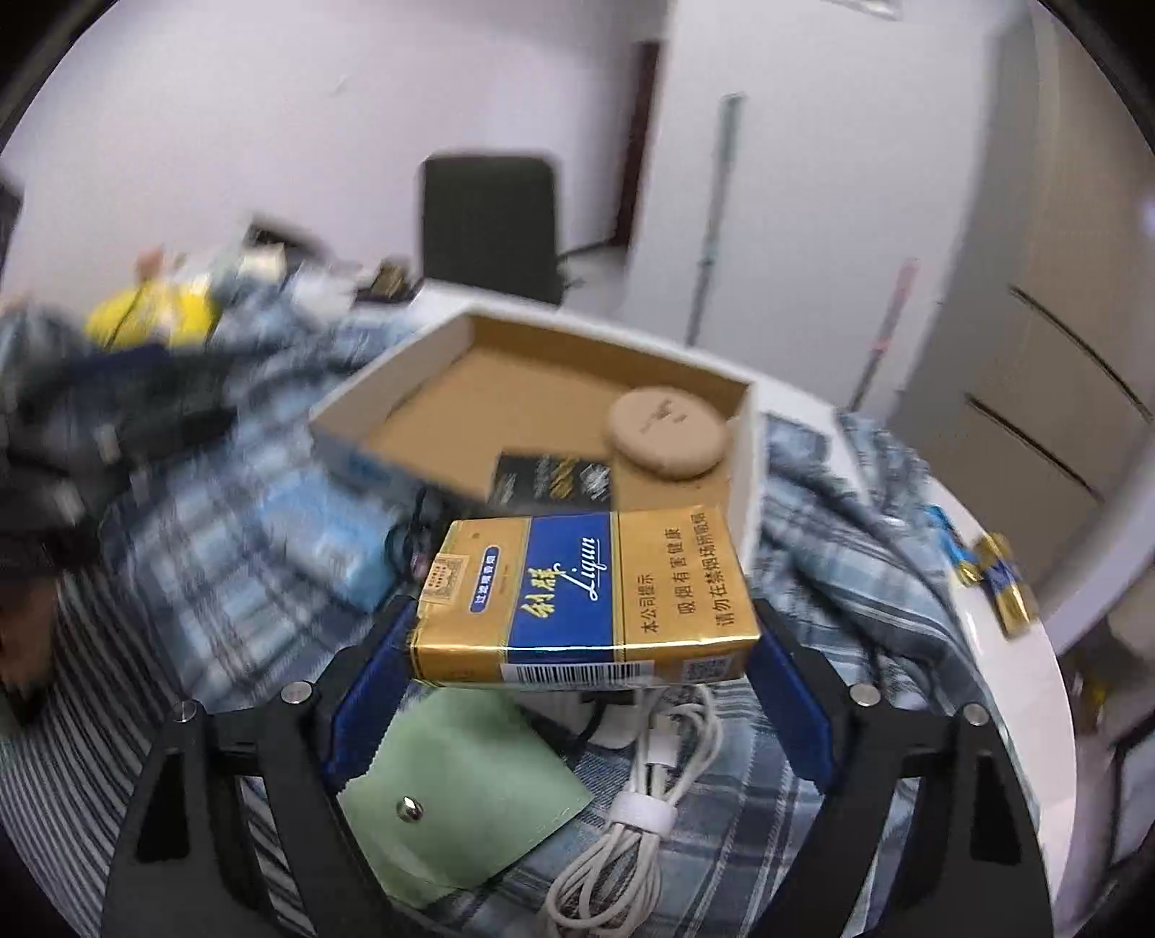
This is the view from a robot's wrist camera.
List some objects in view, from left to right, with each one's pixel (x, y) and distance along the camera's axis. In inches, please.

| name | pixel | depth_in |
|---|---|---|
| blue plaid cloth | [221, 617] | 6.2 |
| blue wrapper | [337, 537] | 7.1 |
| shallow cardboard box | [442, 407] | 11.8 |
| green snap pouch | [459, 788] | 4.9 |
| black chair | [489, 221] | 36.9 |
| black card | [523, 484] | 8.8 |
| gold snack wrapper | [608, 600] | 4.2 |
| round beige case | [672, 434] | 11.1 |

